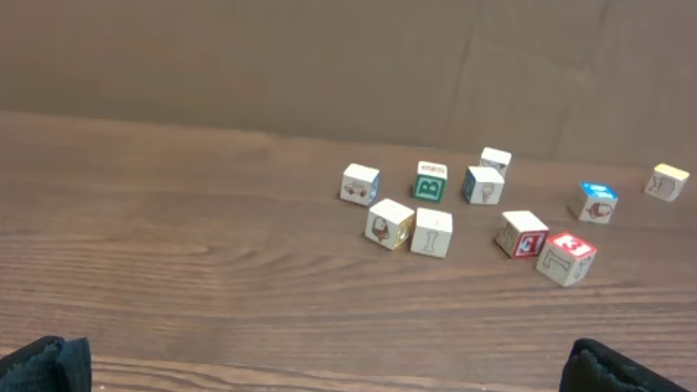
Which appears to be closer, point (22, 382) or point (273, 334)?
point (22, 382)

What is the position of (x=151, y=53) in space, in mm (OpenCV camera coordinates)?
(-236, -171, 552)

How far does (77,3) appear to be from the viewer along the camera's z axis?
1.702 ft

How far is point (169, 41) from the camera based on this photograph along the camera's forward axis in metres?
0.547

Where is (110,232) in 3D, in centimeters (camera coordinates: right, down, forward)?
(-20.1, 3.1, 38.7)

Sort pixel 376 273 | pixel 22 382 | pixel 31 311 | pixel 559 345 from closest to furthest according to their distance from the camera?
pixel 22 382 → pixel 31 311 → pixel 559 345 → pixel 376 273

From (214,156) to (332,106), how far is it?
0.527 feet

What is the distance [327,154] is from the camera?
0.574 m

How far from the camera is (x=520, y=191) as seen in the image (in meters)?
0.559

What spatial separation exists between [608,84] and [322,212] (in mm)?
399

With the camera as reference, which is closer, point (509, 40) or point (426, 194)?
point (426, 194)

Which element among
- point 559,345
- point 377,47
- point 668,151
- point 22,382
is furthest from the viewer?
point 668,151

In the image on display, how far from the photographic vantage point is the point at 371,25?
1.808ft

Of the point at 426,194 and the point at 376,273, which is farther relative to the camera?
the point at 426,194

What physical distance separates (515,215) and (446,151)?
201mm

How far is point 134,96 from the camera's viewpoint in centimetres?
57.7

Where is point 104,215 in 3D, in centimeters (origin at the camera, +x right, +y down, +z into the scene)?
(-21.7, 1.7, 40.6)

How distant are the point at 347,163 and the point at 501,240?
7.73 inches

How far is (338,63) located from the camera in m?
0.572

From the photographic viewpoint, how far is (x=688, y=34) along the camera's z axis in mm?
578

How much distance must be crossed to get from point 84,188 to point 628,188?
617 mm

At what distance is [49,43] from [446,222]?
0.501 metres

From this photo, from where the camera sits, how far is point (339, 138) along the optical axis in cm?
62.1
